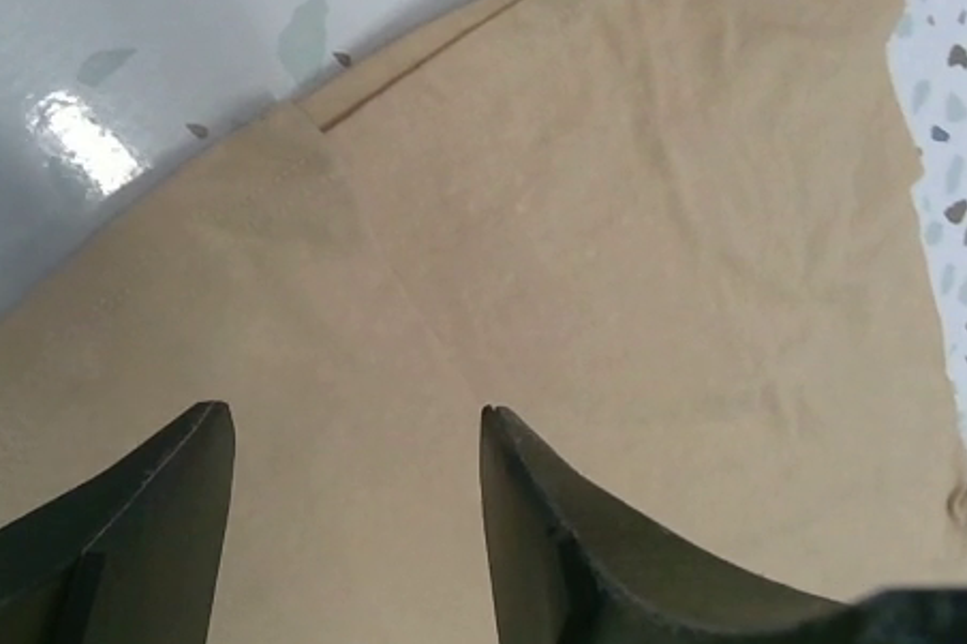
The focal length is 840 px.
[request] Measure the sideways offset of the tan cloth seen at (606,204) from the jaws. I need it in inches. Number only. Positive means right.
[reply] +3.0
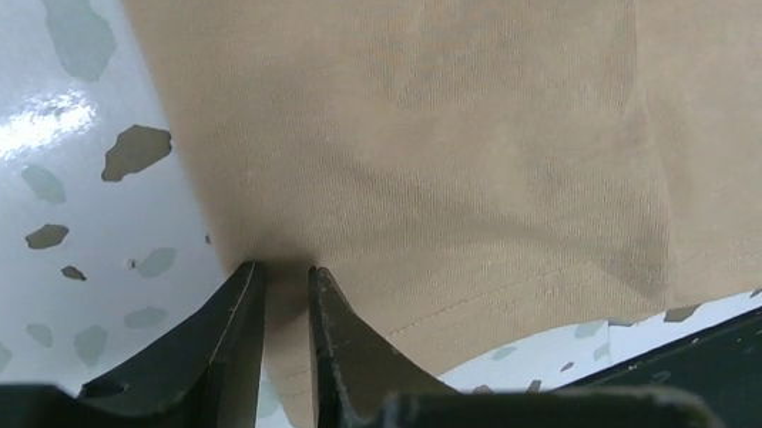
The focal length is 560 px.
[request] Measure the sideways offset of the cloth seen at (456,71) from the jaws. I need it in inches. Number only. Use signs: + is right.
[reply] +1.7
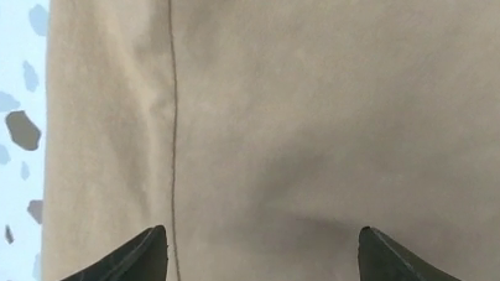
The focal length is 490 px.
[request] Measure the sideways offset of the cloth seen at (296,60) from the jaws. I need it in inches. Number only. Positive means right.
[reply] +0.5
